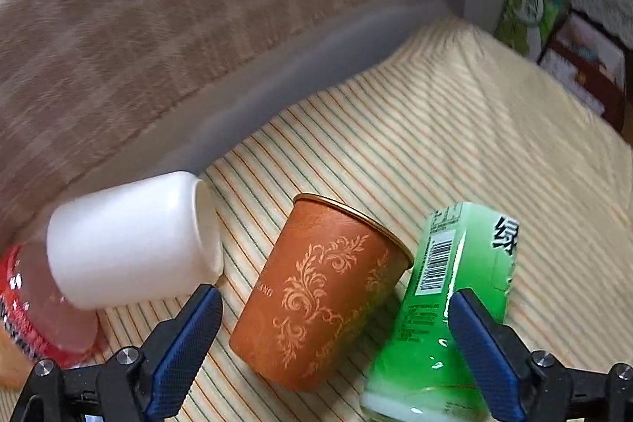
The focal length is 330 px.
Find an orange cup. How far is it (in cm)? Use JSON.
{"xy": [334, 264], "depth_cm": 13.5}
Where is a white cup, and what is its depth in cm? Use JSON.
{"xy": [144, 240], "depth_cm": 13.9}
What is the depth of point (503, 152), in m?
0.240
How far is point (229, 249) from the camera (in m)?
0.204
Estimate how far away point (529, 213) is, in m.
0.217
